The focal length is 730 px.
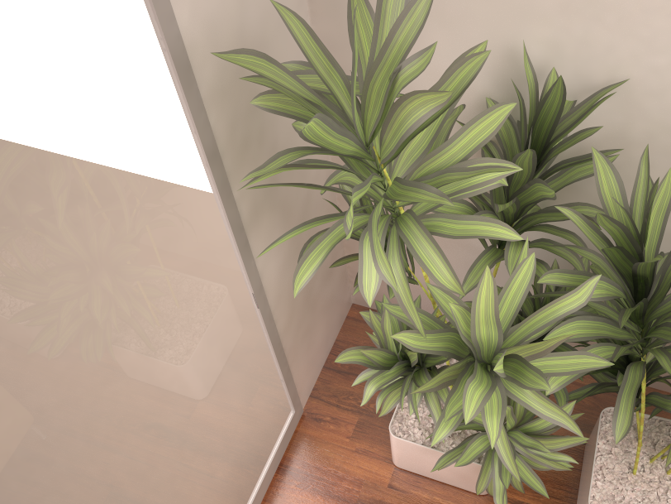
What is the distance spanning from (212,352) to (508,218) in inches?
37.8

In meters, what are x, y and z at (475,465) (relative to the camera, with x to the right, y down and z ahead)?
(0.51, 0.77, 2.57)

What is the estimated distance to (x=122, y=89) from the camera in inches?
59.4

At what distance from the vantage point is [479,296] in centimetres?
150

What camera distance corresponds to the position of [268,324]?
2.47 m

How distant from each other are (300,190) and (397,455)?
3.59ft

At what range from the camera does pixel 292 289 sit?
264 centimetres

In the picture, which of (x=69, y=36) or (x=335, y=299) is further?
(x=335, y=299)

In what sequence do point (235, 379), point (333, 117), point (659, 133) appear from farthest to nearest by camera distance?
point (235, 379)
point (659, 133)
point (333, 117)

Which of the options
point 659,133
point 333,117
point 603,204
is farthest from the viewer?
point 659,133

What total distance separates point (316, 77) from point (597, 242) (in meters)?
0.82

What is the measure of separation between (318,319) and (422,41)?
125cm

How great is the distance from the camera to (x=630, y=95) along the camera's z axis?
6.60ft

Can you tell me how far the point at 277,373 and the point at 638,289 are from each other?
1.35 m

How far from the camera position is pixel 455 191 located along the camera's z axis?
1621 mm

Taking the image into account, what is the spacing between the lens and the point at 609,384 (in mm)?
2334

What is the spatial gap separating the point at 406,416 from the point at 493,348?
1141mm

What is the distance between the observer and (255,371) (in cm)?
248

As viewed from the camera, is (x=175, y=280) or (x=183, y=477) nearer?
(x=175, y=280)

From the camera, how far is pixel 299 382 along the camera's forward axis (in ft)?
9.75

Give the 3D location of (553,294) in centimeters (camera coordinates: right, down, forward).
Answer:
(60, 11, 198)

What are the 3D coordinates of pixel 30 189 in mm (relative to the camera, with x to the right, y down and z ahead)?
(-533, -107, 1327)

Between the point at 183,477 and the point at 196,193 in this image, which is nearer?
the point at 196,193
